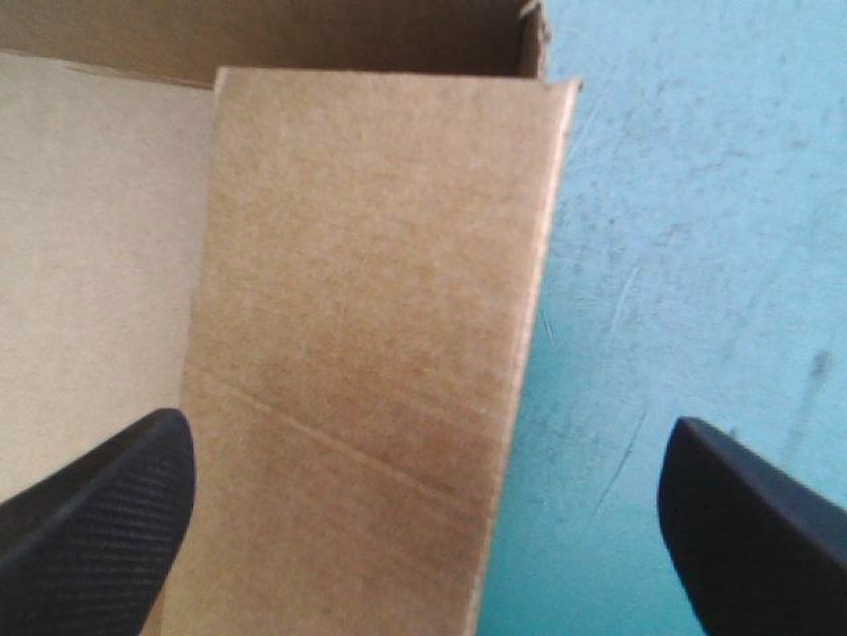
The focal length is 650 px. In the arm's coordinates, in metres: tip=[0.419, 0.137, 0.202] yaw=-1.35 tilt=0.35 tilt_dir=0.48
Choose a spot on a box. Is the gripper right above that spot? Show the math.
Box: pixel (342, 363)
Spot straight below the gripper: (432, 445)
Offset right in the picture ≈ -0.021 m
Offset up in the picture ≈ 0.015 m
Picture right, in the arm's axes = (cos(yaw), sin(yaw)) = (cos(-1.35), sin(-1.35)) = (0.219, -0.976)
Picture up, in the arm's axes = (-sin(yaw), cos(yaw)) = (0.976, 0.219)
Move = offset right × picture right + offset up × picture up = -0.021 × (0.219, -0.976) + 0.015 × (0.976, 0.219) = (0.010, 0.024) m
Target = tip + move = (0.419, 0.137) + (0.010, 0.024) = (0.429, 0.161) m
Length of the move = √(0.010² + 0.024²) = 0.026 m
Lined up (within 0.02 m)? 0.026 ≥ 0.02, so no
